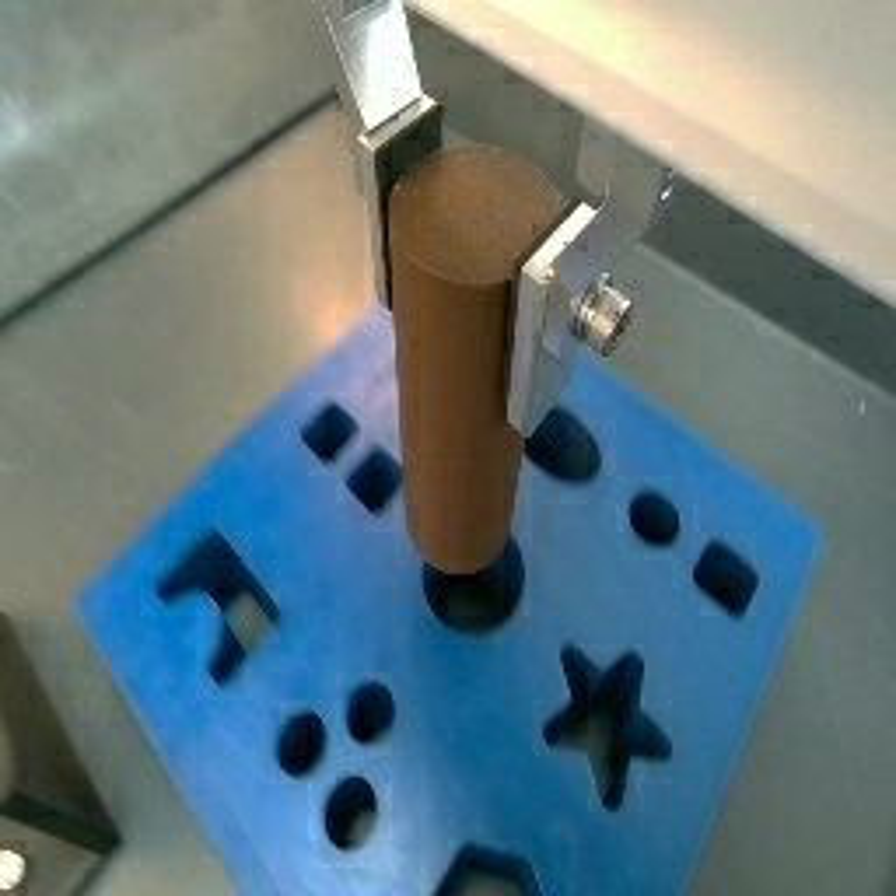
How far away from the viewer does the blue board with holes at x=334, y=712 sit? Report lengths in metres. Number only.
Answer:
0.206
